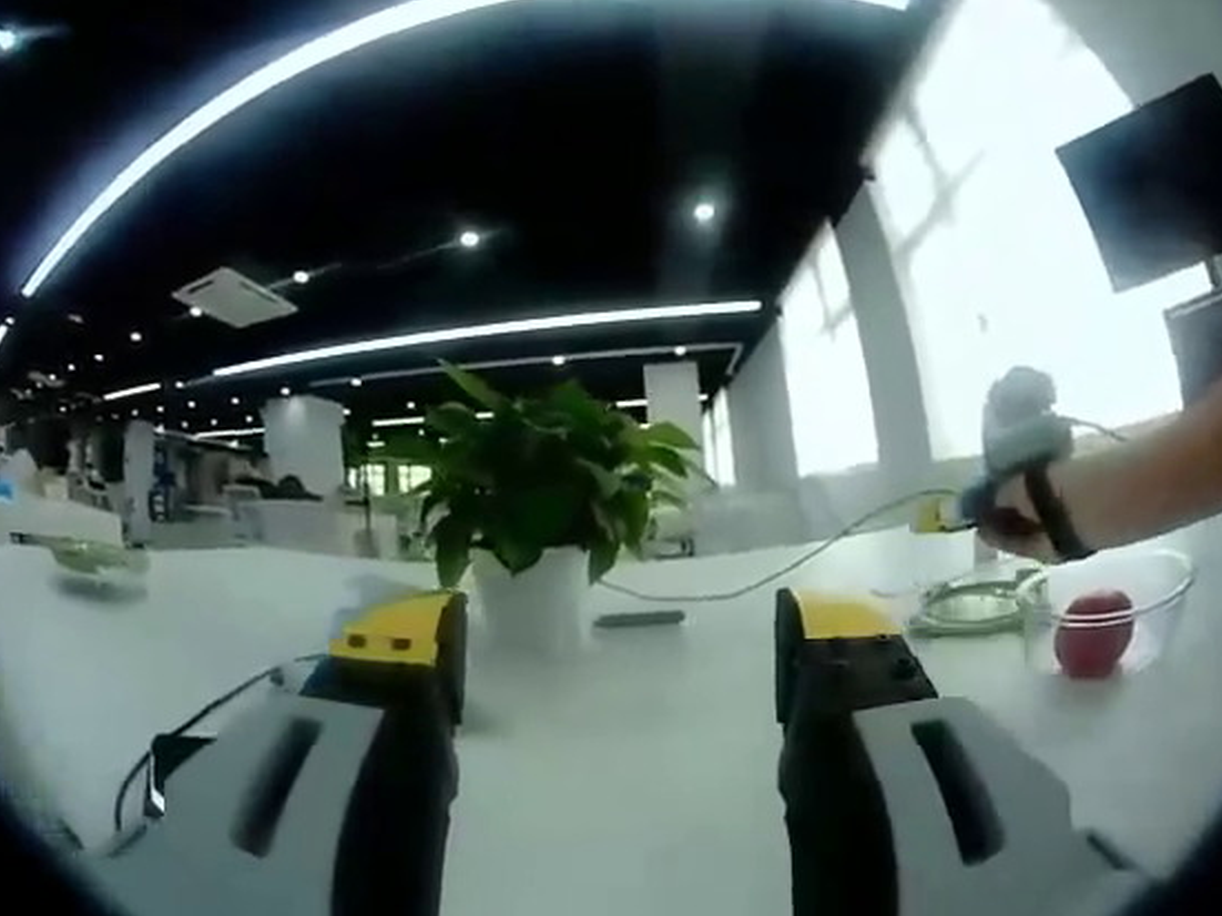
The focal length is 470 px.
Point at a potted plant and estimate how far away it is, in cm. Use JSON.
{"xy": [546, 482], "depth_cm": 43.5}
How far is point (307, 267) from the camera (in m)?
3.14
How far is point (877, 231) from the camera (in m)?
2.42
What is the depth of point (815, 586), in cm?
65.5
